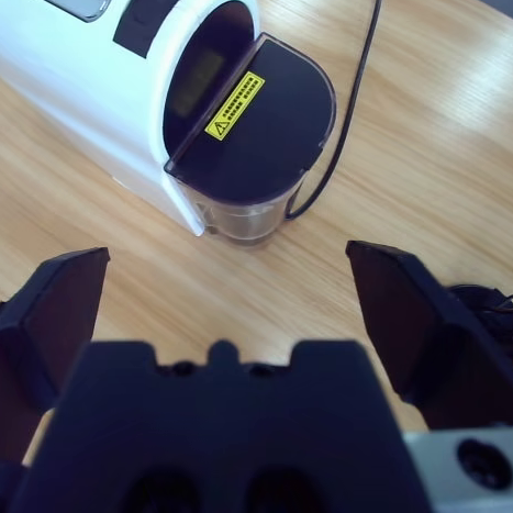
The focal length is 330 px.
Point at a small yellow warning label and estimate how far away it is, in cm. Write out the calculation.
Pixel: (251, 84)
Opposite edges: (213, 135), (256, 76)
Size in the image = sqrt((256 - 213)^2 + (135 - 76)^2) = 73 px
Real size ≈ 4.5 cm
Distance from the camera = focal length * real size / size in the image = 330 * 4.5 / 73 = 20.3 cm
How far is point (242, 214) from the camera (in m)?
0.210
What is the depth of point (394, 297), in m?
0.094
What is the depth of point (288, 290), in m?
0.345
